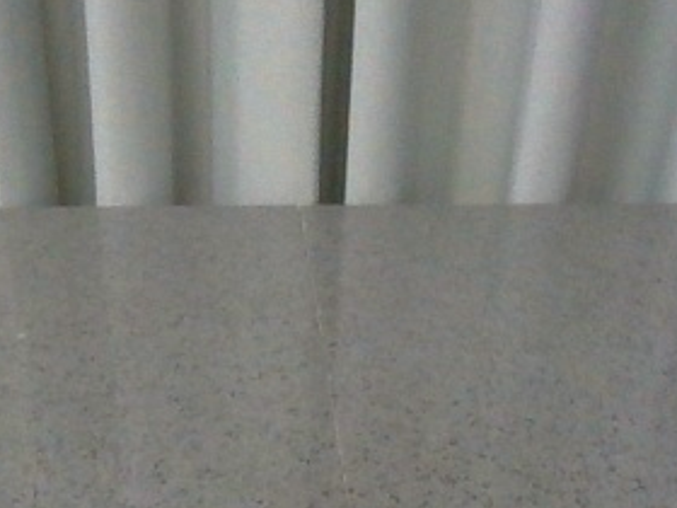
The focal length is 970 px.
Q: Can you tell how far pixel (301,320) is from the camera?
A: about 53.0 cm
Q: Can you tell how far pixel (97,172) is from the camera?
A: about 70.2 cm
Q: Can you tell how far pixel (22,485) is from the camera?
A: about 37.4 cm
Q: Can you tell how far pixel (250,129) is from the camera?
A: about 70.3 cm
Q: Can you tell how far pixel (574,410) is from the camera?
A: about 46.0 cm
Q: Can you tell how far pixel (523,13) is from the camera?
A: about 69.6 cm
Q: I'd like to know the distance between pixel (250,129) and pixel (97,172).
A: about 11.5 cm
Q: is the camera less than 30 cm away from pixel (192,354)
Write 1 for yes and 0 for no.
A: 0
